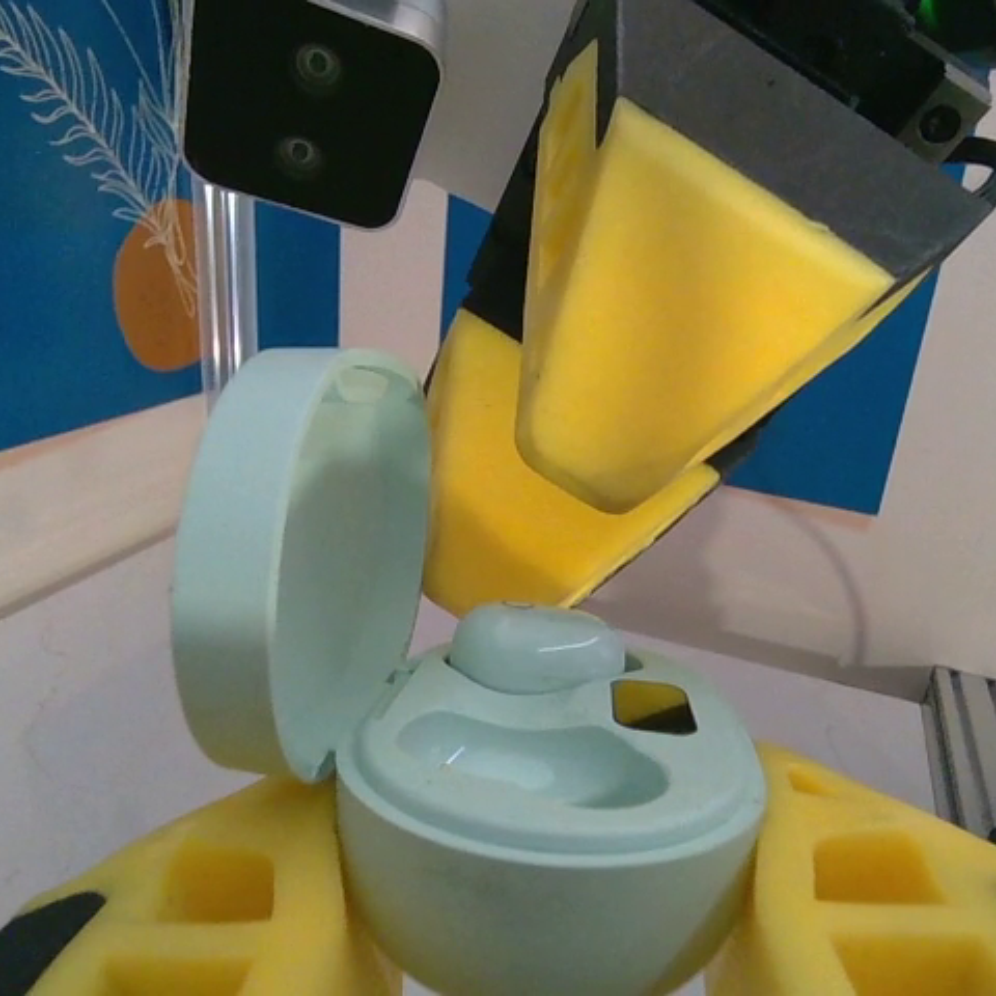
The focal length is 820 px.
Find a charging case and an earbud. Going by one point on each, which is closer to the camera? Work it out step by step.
Charging case: at (540, 828), depth ≈ 5.9 cm
Earbud: at (534, 646), depth ≈ 8.9 cm
Compare the depths: 5.9 < 8.9
Closer: charging case
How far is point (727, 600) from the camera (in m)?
0.761
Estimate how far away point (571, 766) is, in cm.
7.4
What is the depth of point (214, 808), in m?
0.074
